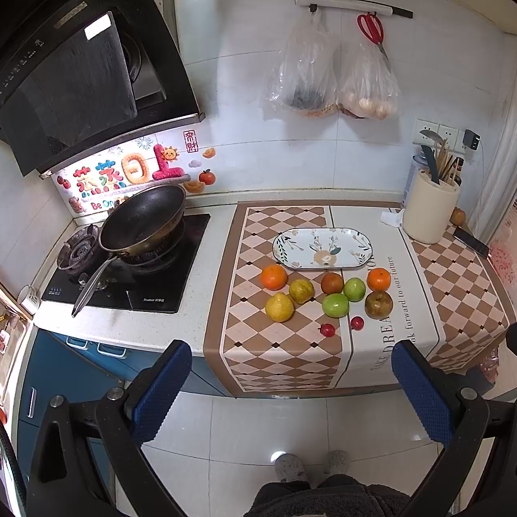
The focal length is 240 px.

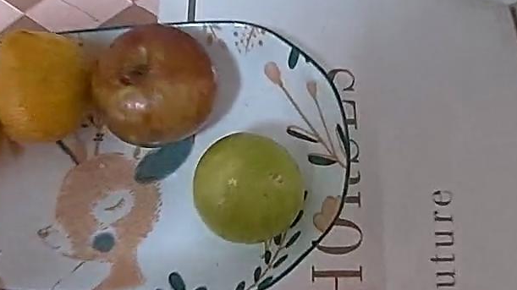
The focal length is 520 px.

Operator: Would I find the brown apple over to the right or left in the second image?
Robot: left
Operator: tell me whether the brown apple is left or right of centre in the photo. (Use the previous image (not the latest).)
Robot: right
